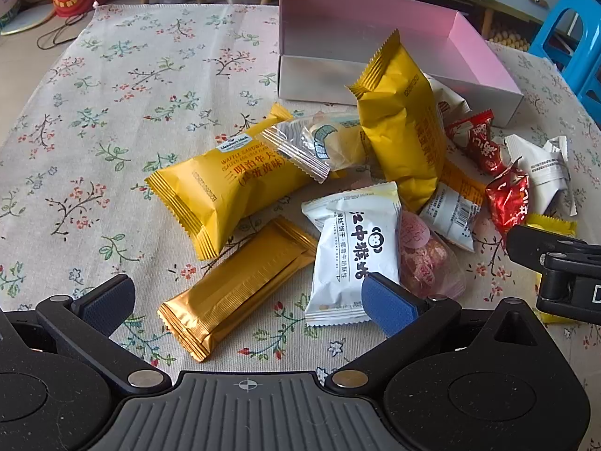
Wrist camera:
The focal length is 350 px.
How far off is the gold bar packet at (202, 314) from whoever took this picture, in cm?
18.5cm

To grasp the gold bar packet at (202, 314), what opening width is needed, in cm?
3.3cm

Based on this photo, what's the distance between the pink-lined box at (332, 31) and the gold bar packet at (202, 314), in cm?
35.7cm

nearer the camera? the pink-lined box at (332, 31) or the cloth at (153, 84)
The cloth

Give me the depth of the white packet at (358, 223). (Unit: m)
0.194m

